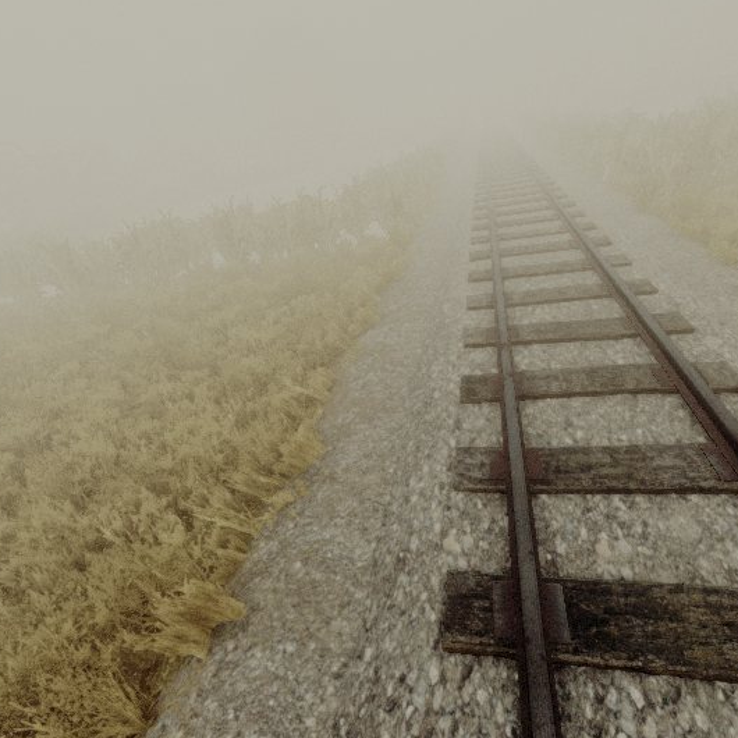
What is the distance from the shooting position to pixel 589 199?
39.5 feet

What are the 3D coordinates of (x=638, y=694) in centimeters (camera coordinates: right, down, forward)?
(130, 156, 205)

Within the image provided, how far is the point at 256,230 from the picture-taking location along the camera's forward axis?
47.4 ft

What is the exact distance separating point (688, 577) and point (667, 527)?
0.37 meters

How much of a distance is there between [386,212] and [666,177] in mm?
8203

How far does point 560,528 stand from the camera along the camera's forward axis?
9.67 ft

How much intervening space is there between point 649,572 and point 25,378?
9523mm

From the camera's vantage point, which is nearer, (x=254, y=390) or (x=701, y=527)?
(x=701, y=527)

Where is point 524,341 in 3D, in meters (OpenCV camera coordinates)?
(1.86, -0.32, 5.28)

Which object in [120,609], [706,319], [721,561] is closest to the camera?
[721,561]

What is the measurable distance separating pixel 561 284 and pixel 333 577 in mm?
5542

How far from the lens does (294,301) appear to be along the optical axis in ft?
29.5

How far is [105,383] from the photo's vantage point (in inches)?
292

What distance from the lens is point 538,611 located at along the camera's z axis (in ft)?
7.42

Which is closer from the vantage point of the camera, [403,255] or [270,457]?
[270,457]

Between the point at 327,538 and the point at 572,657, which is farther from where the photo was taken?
the point at 327,538

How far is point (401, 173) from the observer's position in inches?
749

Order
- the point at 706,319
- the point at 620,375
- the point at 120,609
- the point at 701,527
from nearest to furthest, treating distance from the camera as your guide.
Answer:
1. the point at 701,527
2. the point at 120,609
3. the point at 620,375
4. the point at 706,319

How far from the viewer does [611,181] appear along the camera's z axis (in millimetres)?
14328
